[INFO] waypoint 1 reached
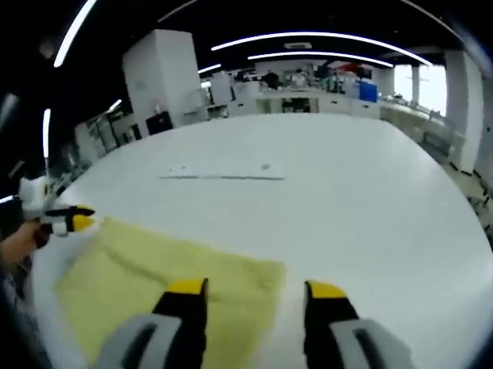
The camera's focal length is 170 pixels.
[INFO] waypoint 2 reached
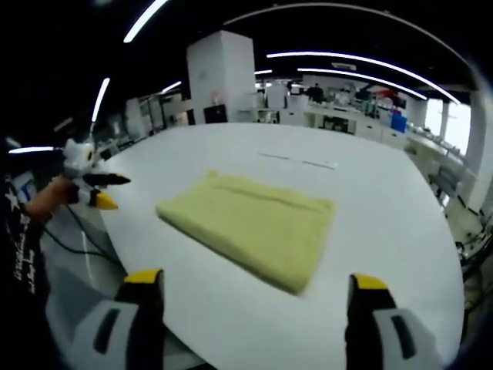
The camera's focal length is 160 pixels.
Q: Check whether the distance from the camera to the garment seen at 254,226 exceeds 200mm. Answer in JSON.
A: {"estimate": true}
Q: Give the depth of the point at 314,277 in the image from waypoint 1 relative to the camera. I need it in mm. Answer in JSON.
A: {"estimate_mm": 130}
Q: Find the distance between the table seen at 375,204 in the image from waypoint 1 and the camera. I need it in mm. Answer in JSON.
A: {"estimate_mm": 185}
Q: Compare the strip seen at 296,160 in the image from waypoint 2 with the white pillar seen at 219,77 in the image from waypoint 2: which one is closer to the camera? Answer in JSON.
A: {"estimate": "strip"}
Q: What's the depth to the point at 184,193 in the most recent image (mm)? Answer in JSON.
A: {"estimate_mm": 414}
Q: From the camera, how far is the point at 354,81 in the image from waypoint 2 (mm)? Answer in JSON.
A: {"estimate_mm": 3810}
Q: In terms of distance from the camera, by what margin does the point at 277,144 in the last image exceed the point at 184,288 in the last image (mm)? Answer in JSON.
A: {"estimate_mm": 489}
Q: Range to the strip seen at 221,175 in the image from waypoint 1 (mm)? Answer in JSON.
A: {"estimate_mm": 320}
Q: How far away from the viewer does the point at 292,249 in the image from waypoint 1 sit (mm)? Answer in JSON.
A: {"estimate_mm": 161}
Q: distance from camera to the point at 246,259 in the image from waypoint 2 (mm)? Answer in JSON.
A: {"estimate_mm": 243}
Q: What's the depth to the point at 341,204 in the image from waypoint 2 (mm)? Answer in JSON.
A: {"estimate_mm": 332}
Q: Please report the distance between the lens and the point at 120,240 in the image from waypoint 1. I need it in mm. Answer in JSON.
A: {"estimate_mm": 212}
